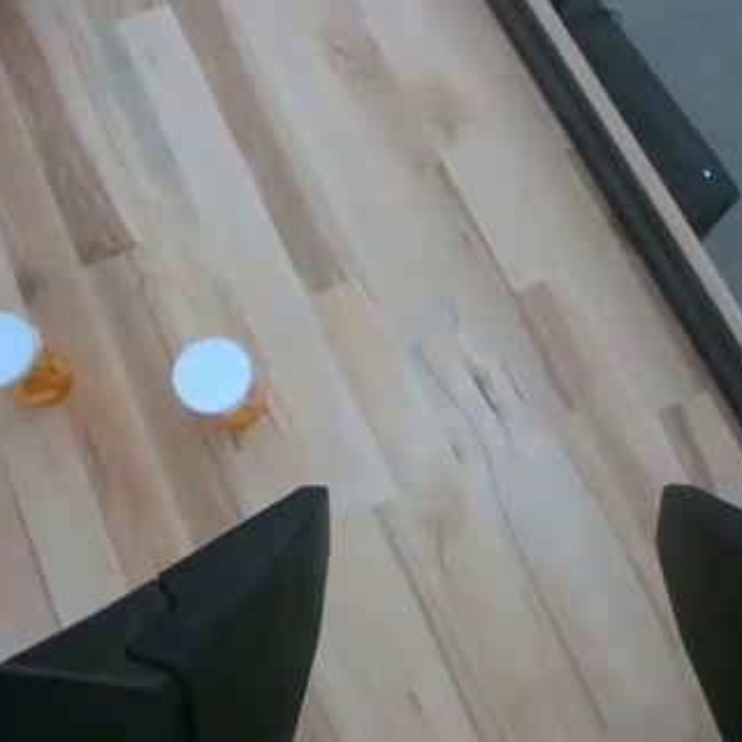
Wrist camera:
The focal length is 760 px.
Counting only the direction the gripper points, the round white cap seen at (214,379) is ahead of the jaw tips by thirty-one centimetres.
Centering the tool tip on the round white cap seen at (214,379) calls for a sideways translation of thirteen centimetres left.
